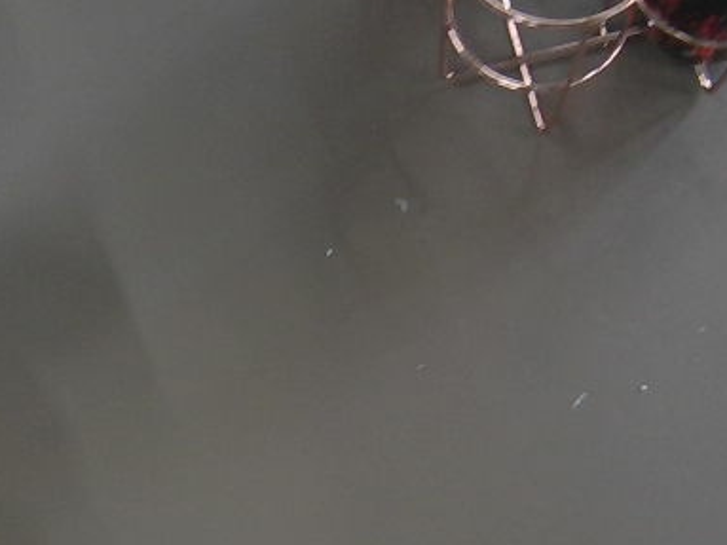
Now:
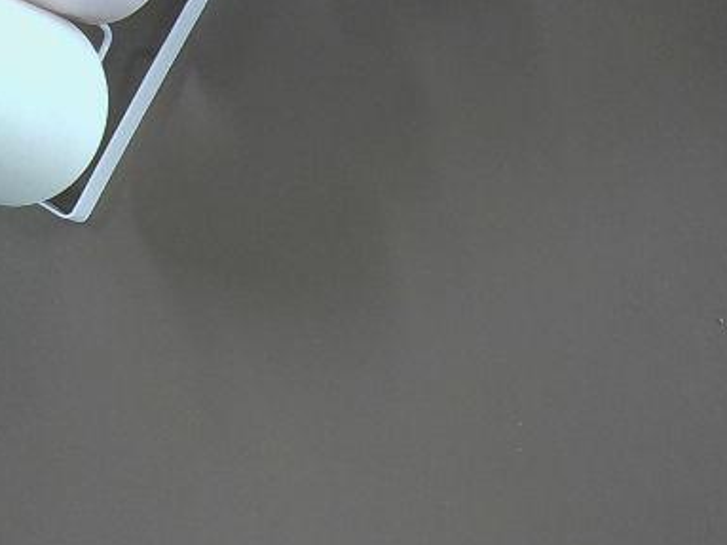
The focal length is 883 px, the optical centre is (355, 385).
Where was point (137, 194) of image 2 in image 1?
out of view
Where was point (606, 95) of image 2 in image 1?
[217, 404]
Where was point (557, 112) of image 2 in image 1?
[179, 423]
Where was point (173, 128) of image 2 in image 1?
out of view
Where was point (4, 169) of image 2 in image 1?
out of view
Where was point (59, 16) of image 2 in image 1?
out of view
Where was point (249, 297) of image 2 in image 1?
out of view
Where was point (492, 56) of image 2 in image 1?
[120, 382]
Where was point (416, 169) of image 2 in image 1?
[69, 485]
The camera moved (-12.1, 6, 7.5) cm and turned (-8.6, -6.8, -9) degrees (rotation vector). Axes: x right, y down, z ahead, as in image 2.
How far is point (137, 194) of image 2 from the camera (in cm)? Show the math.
In image 1: out of view, so can't triangulate
Depth ≈ 41.7 cm
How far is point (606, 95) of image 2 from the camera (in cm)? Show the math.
In image 1: (217, 404)
Lens distortion: small
Corrected for the turn = (217, 404) rotated by (8.6, 6.8, 9) degrees = (331, 258)
Parallax in x = 331 − 606 = -275 px
Pixels from centre = 331 − 355 = -24 px
Depth = (focal length × move right − pixels from centre × move ahead) ÷ parallax = (883 × (-12.1) − (-24) × 7.5) ÷ (-275) = (-10684.3 − (-180)) ÷ (-275) = -10504.3 ÷ (-275) = 38.2 cm
